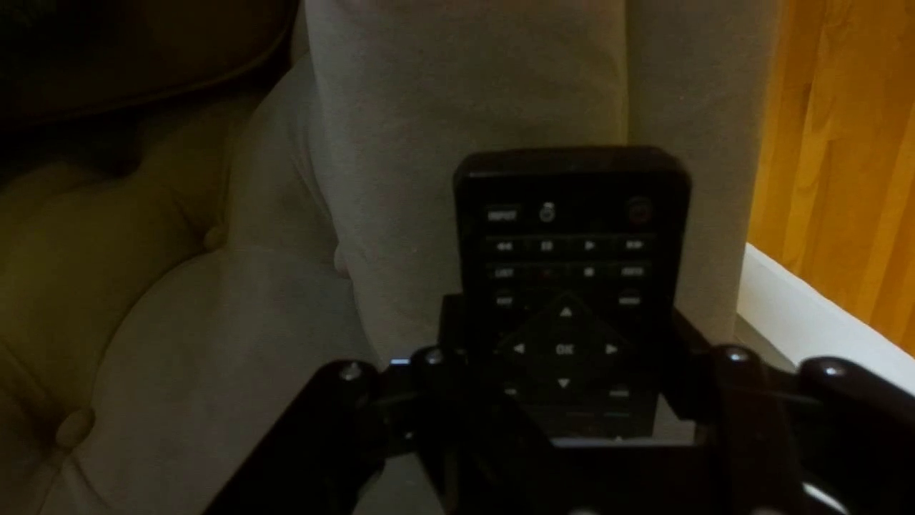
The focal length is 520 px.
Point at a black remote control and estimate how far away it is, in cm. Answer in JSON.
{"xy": [573, 212], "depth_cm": 12.4}
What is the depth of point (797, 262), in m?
1.150
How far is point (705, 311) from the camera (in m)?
0.236
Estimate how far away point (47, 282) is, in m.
0.305
